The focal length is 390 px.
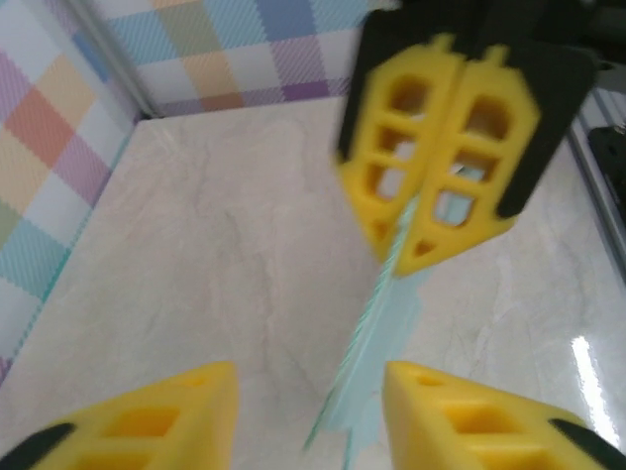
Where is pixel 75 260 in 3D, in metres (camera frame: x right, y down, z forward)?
(-0.355, 0.038, 0.571)

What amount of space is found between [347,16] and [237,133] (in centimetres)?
26.1

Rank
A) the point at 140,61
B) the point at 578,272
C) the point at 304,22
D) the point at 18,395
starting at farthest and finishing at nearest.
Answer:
the point at 140,61 → the point at 304,22 → the point at 18,395 → the point at 578,272

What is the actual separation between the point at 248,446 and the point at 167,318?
7.36 inches

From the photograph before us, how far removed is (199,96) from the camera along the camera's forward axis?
0.78 metres

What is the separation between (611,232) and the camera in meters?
0.42

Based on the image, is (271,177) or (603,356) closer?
(603,356)

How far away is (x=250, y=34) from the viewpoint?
666 mm

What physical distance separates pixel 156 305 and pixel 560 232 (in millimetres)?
493

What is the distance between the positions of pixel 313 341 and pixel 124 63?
63.0 cm

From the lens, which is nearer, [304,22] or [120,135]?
[304,22]

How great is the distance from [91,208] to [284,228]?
0.36 metres

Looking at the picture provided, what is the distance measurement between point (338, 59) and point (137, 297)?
1.679 feet

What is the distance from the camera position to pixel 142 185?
0.64 m

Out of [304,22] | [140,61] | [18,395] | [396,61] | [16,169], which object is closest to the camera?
[396,61]

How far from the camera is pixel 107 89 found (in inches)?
27.86

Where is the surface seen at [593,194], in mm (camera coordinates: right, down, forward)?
(329, -47, 456)

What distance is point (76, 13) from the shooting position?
62.8 centimetres

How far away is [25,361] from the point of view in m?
0.49

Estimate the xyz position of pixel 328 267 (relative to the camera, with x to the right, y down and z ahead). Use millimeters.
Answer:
(19, 39, 476)

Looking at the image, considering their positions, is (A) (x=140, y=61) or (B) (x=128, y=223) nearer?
(B) (x=128, y=223)

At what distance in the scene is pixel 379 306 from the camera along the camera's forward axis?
121 mm

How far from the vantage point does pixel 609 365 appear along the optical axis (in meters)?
0.35
